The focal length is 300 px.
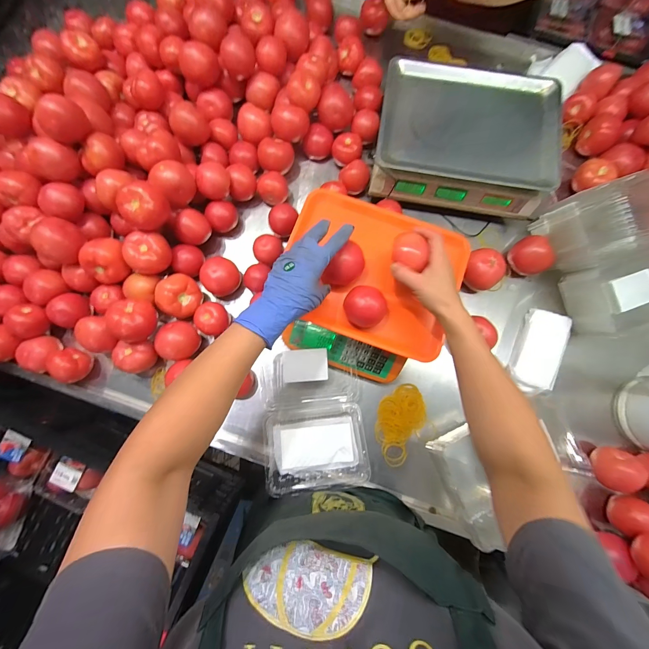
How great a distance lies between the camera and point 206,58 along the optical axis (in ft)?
1.83

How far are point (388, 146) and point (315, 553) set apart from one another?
612 mm

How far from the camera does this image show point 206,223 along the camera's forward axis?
0.59 meters

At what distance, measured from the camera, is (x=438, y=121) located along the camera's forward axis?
1.891 ft

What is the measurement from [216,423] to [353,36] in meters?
0.81

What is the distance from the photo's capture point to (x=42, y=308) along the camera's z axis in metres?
0.56

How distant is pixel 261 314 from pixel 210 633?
268 mm

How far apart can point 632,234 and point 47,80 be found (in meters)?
1.14

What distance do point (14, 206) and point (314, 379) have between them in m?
0.62

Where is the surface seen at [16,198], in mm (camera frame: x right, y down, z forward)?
(-535, -219, 515)

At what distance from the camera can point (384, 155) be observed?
541mm

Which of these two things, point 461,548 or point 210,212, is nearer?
point 461,548

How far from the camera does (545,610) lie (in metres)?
0.22

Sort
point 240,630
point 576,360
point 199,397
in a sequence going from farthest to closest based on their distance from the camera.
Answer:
point 576,360 → point 199,397 → point 240,630

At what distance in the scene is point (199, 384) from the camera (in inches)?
12.07

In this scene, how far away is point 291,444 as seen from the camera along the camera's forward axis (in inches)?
21.45

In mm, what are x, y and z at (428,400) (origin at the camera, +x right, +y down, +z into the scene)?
(204, 149, 585)

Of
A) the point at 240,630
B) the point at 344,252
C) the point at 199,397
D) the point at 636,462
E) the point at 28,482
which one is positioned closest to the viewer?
the point at 240,630

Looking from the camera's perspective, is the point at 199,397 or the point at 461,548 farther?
the point at 461,548

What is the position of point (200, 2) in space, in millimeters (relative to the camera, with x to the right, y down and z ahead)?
(-251, -653, 602)

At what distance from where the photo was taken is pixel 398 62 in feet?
1.85

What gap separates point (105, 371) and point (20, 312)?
167 mm
